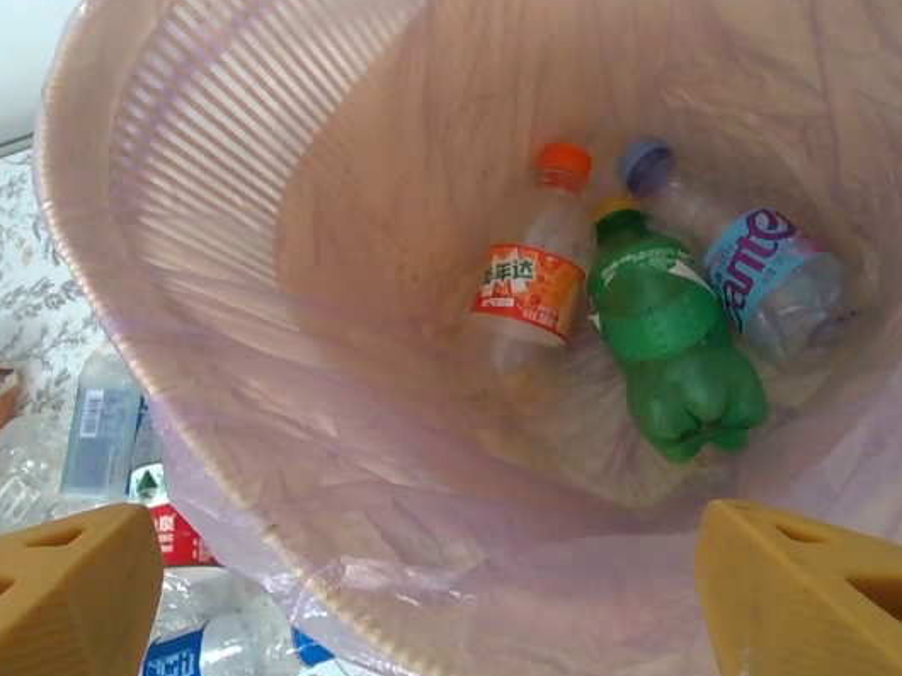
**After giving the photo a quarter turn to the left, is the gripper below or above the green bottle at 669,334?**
below

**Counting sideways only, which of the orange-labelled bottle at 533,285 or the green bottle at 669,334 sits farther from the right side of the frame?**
the orange-labelled bottle

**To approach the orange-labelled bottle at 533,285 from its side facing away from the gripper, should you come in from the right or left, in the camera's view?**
right

